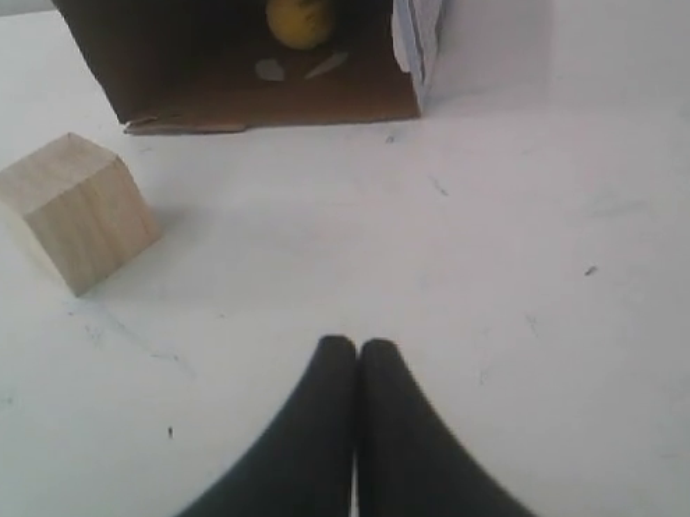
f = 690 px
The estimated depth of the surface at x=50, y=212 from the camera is 15 in.
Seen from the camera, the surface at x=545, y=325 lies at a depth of 12 in.
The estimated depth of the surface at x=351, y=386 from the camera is 4 in.
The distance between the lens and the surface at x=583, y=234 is 14 in.
